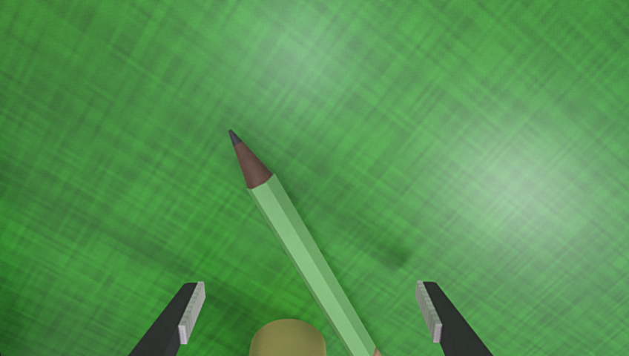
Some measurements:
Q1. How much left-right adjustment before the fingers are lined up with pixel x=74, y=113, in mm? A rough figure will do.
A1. left by 73 mm

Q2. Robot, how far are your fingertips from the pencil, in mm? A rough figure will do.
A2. 16 mm

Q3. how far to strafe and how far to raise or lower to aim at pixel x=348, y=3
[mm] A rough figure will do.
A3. right by 11 mm and up by 92 mm

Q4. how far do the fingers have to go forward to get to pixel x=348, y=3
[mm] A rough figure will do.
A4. 6 mm

